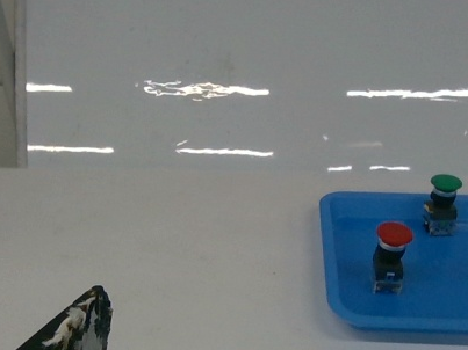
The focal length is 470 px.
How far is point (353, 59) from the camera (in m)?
0.783
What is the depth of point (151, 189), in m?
0.752
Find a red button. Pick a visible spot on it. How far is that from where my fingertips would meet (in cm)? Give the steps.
Where the fingertips would meet: at (305, 300), depth ≈ 10.0 cm
Red button: at (395, 233), depth ≈ 48.8 cm
Ahead = object depth - fingertip depth = 48.8 - 10.0 = 38.8 cm
Right of the fingertips ≈ 12.8 cm
Down from the fingertips ≈ 1.8 cm
Straight-line distance = √(ahead² + right² + down²) = √(38.8² + 12.8² + 1.8²) = 40.9 cm
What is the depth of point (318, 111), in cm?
79.7
